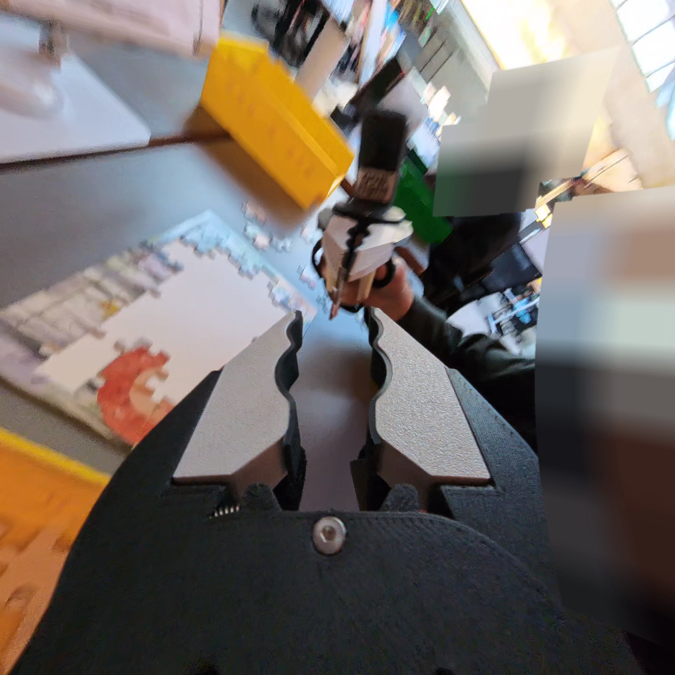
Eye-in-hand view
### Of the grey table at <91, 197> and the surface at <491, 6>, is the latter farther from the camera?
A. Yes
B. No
A. Yes

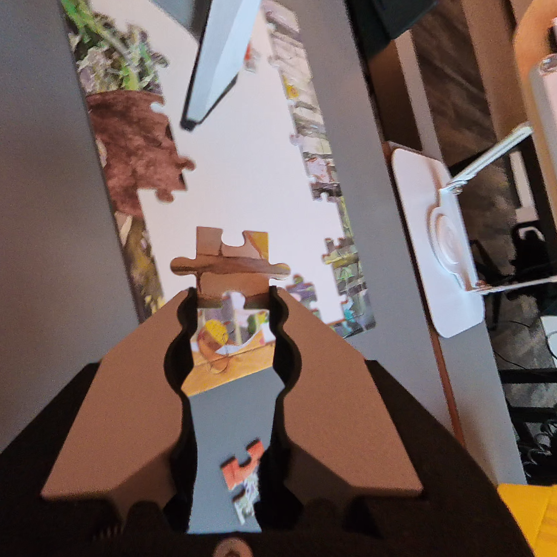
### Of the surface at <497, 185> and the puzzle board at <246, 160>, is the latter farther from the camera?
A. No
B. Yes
A. No

